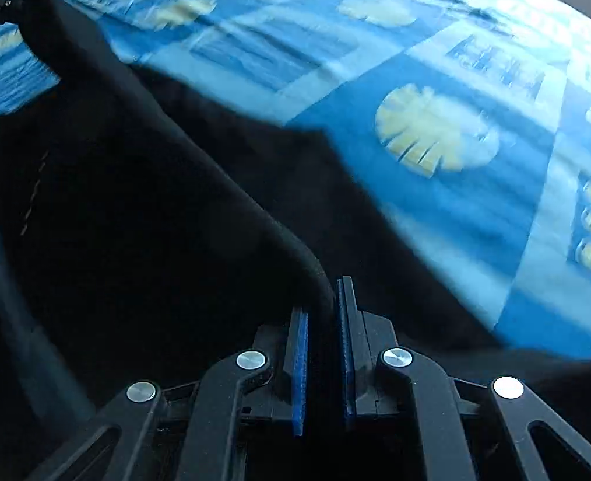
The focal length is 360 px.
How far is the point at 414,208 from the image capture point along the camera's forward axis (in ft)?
0.864

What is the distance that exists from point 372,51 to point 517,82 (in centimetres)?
21.8

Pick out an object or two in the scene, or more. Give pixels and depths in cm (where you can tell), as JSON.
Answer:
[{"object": "bed", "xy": [466, 55], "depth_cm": 42.2}, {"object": "pants", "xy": [134, 207]}]

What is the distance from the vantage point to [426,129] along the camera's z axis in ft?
1.031

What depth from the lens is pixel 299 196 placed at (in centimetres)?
23.6

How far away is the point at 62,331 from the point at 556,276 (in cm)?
36.2

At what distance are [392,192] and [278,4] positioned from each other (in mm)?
418

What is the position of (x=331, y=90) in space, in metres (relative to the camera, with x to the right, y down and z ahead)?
(0.036, -0.154, 0.343)

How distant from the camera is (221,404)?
6.7cm

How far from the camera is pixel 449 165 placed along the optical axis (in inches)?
11.36

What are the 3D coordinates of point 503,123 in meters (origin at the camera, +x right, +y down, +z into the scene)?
(0.231, -0.127, 0.333)

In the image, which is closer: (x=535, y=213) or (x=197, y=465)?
(x=197, y=465)

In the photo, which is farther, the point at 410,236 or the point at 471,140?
the point at 471,140

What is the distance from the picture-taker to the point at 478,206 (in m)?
0.267

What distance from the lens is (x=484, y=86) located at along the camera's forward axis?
1.235 feet

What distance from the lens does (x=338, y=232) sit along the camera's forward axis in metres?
0.225

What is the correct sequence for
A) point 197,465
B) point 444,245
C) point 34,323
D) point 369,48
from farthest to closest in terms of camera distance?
1. point 369,48
2. point 444,245
3. point 34,323
4. point 197,465

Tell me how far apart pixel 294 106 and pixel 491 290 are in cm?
23.9
